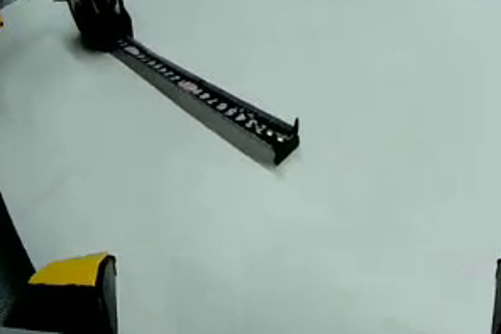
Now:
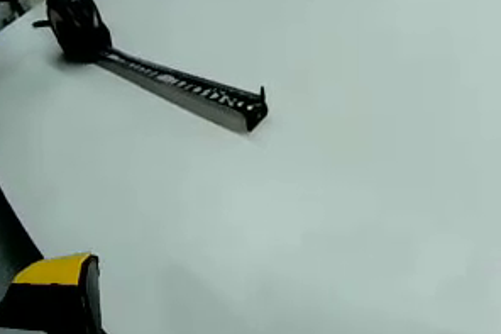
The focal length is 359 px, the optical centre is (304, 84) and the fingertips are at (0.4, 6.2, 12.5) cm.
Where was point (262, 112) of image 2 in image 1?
[293, 145]
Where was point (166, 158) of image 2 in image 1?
[181, 181]
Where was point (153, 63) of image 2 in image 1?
[175, 65]
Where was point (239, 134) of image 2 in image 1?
[266, 167]
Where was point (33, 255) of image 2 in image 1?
[23, 260]
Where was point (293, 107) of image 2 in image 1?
[325, 139]
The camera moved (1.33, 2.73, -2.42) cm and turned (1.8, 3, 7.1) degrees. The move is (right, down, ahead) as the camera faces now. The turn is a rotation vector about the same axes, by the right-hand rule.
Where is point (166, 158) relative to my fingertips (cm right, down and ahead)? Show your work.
Same point in image 1: (181, 181)
Lens distortion: large, but it has little effect on this depth
Without the rotation = (181, 181) rotated by (-1.8, -3, -7.1) degrees = (172, 211)
Disparity in y = 211 - 158 = 53 px
Pixels from centre = 211 - 84 = 127 px
Depth = (focal length · move down - pixels from centre · move ahead) / disparity = (359 · 2.73 - 127 · (-2.42)) / 53 = (980.07 - (-307.34)) / 53 = 1287.41 / 53 = 24.3 cm
Right of the camera ≈ -10.0 cm
Down from the camera ≈ 5.3 cm
From the fingertips = (right, down, depth) - fingertips = (-10.0, 5.3, 24.3) - (0.4, 6.2, 12.5) = (-10.4, -0.9, 11.8) cm
Between the fingers? no
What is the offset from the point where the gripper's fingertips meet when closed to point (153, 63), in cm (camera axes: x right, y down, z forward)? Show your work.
Same point in image 1: (175, 65)
Lens distortion: small
Without the rotation = (175, 65) rotated by (-1.8, -3, -7.1) degrees = (153, 94)
Disparity in y = 94 - 63 = 31 px
Pixels from centre = 94 - 84 = 10 px
Depth = (focal length · move down - pixels from centre · move ahead) / disparity = (359 · 2.73 - 10 · (-2.42)) / 31 = (980.07 - (-24.2)) / 31 = 1004.27 / 31 = 32.4 cm
Right of the camera ≈ -14.5 cm
Down from the camera ≈ -2.1 cm
From the fingertips = (right, down, depth) - fingertips = (-14.5, -2.1, 32.4) - (0.4, 6.2, 12.5) = (-14.9, -8.3, 19.9) cm
Between the fingers? no
